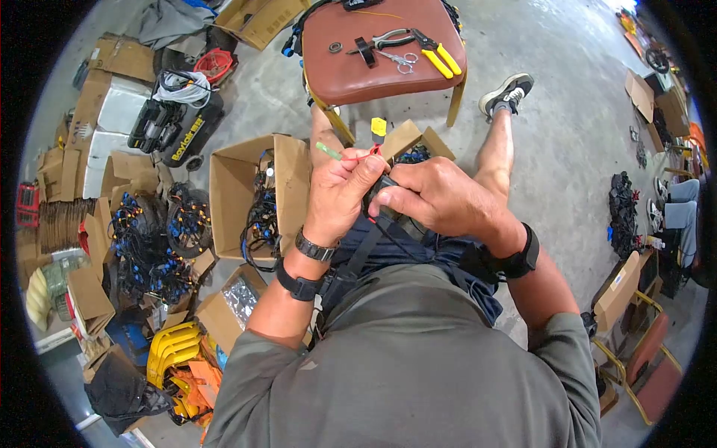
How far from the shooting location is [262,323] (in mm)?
293

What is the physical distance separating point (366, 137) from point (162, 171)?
1397mm

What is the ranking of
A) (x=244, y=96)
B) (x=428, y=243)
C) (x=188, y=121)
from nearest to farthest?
(x=428, y=243) → (x=188, y=121) → (x=244, y=96)

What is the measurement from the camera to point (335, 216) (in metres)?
0.243

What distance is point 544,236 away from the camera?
77.7cm

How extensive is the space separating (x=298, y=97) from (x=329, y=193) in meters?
0.932

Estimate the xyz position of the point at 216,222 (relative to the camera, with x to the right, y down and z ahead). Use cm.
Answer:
(-57.1, -2.1, 75.5)

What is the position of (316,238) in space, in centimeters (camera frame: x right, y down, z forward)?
(-5.4, 1.2, 25.9)

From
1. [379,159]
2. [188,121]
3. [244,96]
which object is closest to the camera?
[379,159]

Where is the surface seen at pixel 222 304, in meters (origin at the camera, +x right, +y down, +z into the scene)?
(-0.817, 0.444, 1.090)

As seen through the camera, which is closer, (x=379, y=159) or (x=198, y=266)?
(x=379, y=159)

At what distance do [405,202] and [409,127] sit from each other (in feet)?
1.970

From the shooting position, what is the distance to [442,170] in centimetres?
21.2

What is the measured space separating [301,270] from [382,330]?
124 millimetres

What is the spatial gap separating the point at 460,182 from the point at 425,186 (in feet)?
0.119

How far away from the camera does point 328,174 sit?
0.241 metres

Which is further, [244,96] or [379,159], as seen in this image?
[244,96]

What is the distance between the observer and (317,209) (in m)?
0.246

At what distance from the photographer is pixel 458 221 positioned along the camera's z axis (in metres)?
0.217

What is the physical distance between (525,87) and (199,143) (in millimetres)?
1654

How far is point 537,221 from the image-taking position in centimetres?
77.9

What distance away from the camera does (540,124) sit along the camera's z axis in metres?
0.711
